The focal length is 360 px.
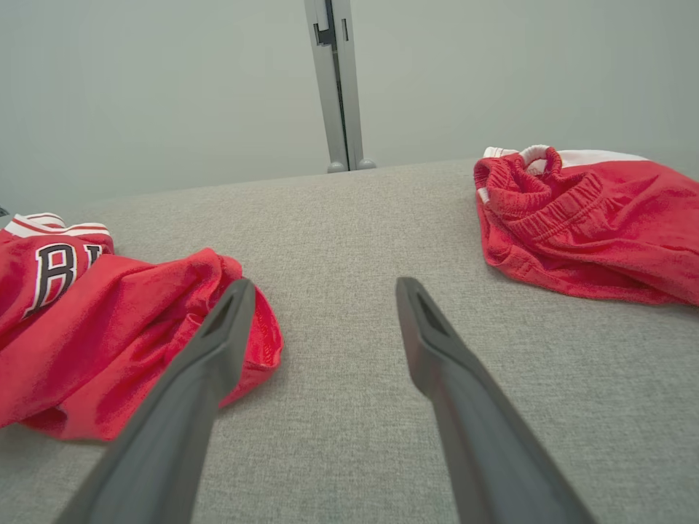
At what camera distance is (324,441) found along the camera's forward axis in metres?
0.181

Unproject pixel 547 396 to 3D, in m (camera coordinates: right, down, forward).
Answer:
(0.099, 0.067, 0.190)

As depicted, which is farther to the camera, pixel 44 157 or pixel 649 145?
pixel 44 157

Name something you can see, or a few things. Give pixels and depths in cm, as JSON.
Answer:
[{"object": "metal post", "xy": [338, 80], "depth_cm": 70.3}, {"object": "garment", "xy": [64, 334], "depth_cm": 18.1}]

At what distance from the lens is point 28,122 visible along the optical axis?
75.6cm

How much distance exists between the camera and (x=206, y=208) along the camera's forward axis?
40.0 centimetres

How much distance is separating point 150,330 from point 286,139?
0.641 meters

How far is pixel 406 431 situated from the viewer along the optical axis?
18.1 cm

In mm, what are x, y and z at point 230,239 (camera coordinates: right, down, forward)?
(-111, -21, 329)

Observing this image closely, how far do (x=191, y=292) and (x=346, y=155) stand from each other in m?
0.636

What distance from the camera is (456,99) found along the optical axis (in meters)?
0.707

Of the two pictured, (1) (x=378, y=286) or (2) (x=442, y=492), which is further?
(1) (x=378, y=286)

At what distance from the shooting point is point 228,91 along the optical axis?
0.710m

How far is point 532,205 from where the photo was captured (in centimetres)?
24.6

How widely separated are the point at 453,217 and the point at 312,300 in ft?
0.482

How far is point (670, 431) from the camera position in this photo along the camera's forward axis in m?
0.172

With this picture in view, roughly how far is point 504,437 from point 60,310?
231 millimetres

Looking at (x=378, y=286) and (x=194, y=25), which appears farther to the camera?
(x=194, y=25)
